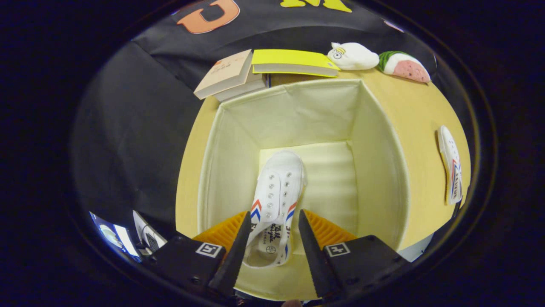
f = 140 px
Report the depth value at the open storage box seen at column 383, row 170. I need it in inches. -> The open storage box seen at column 383, row 170 has a depth from the camera of 4.5 in.
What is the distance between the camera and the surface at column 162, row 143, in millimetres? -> The surface at column 162, row 143 sits 539 mm from the camera.
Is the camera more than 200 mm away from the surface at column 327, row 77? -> Yes.
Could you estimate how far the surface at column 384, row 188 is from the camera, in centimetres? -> From the lens, the surface at column 384, row 188 is about 11.0 cm away.
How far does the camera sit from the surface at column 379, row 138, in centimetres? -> The surface at column 379, row 138 sits 11.6 cm from the camera.
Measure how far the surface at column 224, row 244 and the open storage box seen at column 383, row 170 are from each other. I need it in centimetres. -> Straight-line distance, the surface at column 224, row 244 to the open storage box seen at column 383, row 170: 16.9 cm.
